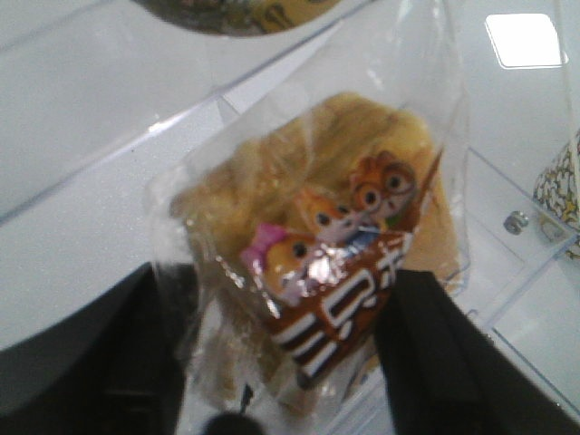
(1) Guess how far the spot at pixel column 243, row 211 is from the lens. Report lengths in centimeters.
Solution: 9.5 centimeters
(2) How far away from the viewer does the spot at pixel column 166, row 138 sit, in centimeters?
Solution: 32.6 centimeters
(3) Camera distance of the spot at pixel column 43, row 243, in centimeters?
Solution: 28.4 centimeters
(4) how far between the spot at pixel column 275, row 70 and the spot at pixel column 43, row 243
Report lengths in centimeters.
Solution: 20.9 centimeters
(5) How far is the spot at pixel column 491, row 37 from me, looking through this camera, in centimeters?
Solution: 38.7 centimeters
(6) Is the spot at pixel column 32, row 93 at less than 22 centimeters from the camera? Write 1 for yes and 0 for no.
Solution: 0
